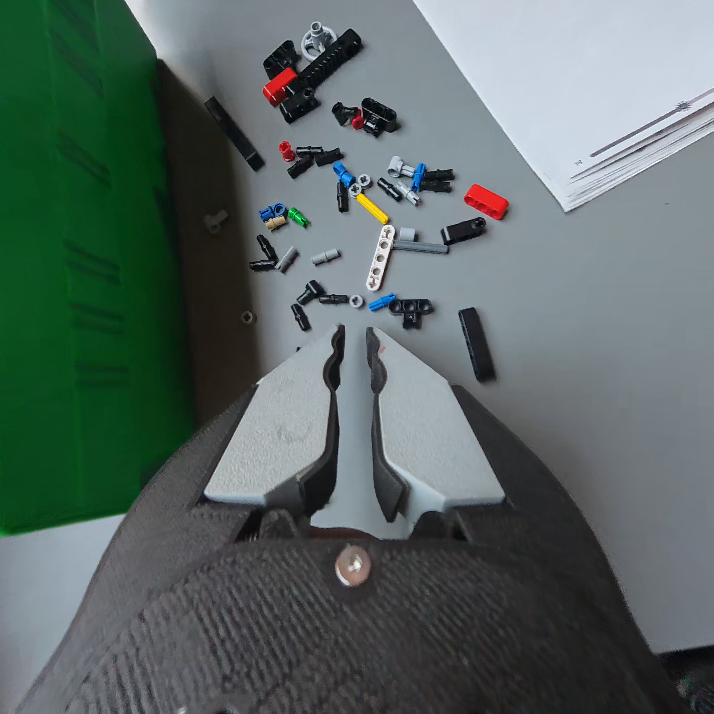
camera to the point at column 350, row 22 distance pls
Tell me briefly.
Around 18.9 centimetres.

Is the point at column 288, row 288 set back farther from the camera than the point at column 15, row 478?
Yep.

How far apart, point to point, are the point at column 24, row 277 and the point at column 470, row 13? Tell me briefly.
roughly 26.3 centimetres

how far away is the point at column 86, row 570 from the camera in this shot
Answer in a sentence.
Its depth is about 18.4 centimetres.

